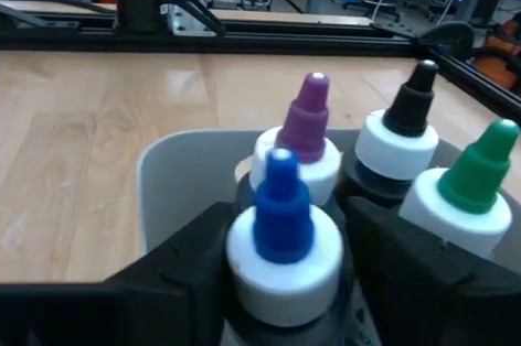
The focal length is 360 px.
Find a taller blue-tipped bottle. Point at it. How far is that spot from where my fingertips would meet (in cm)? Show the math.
Where the fingertips would meet: at (292, 211), depth ≈ 10.9 cm
Taller blue-tipped bottle: at (284, 237), depth ≈ 7.6 cm
Forward = object depth - fingertip depth = 7.6 - 10.9 = -3.3 cm
Right of the fingertips ≈ -0.5 cm
Down from the fingertips ≈ 0.0 cm
Total distance = sqrt(forward^2 + right^2 + down^2) = sqrt((-3.3)^2 + (-0.5)^2 + 0.0^2) = 3.3 cm
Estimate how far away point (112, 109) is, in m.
0.299
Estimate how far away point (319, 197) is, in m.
0.110
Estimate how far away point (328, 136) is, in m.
0.158
